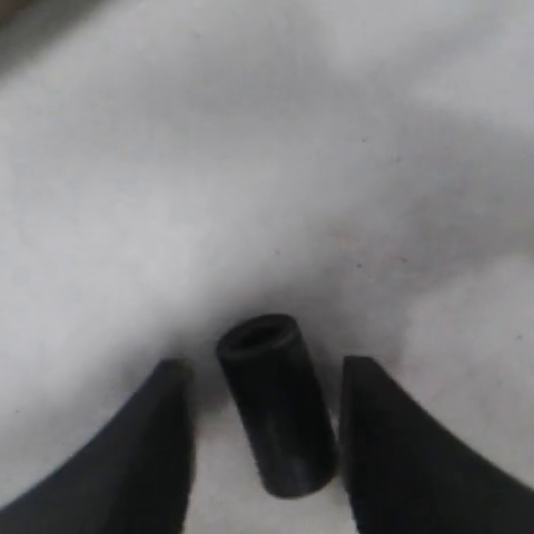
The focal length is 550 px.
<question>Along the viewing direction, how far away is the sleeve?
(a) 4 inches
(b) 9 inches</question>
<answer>a</answer>
